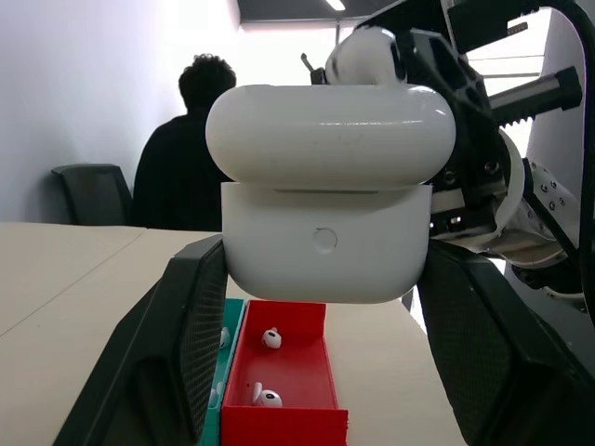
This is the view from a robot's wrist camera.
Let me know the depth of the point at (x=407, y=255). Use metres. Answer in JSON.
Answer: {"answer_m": 0.084}
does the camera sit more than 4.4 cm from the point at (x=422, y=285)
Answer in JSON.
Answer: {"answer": true}
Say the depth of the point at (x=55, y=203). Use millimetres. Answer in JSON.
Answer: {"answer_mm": 930}
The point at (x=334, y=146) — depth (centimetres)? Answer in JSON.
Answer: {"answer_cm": 7.1}
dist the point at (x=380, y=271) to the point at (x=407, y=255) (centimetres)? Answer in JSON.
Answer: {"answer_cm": 0.7}
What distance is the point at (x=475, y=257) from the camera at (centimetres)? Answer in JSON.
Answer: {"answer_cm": 7.8}
